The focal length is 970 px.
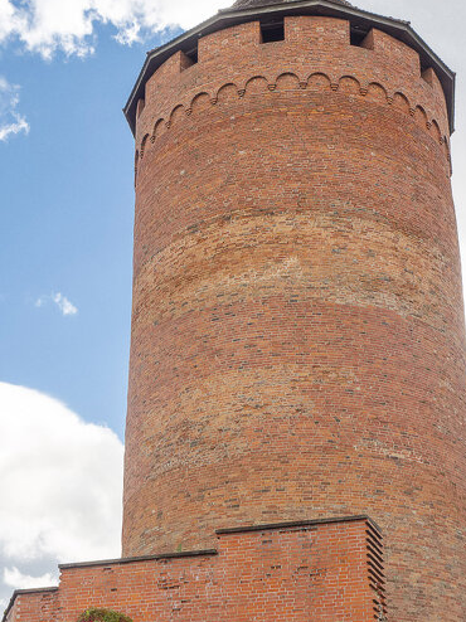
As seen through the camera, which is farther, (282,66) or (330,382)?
(282,66)

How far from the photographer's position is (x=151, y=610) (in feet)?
44.9

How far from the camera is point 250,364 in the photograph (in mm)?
16535

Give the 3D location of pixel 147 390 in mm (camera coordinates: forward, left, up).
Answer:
(17860, 1567, -1476)

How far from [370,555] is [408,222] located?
749 cm

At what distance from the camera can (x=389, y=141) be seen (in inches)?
752

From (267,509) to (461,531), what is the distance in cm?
344

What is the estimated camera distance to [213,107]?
19.6 m

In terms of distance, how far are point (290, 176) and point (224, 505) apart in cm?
633

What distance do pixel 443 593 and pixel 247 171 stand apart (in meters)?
8.41

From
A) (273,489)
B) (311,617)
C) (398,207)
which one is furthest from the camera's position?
(398,207)

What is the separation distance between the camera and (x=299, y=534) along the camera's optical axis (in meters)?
13.3

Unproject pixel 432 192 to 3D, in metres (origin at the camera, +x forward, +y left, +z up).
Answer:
(19.40, -3.97, 2.36)

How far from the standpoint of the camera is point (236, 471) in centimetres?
1573

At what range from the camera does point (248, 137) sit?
18790mm

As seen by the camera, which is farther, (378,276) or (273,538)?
(378,276)

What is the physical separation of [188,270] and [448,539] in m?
6.78

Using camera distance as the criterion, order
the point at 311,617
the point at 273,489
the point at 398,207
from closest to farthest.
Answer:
the point at 311,617 < the point at 273,489 < the point at 398,207

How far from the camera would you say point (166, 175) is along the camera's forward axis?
781 inches

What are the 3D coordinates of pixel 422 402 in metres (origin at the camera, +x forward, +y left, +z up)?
(16.70, -3.28, -1.58)

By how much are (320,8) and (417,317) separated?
22.6ft

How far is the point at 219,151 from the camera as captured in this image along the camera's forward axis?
1894cm
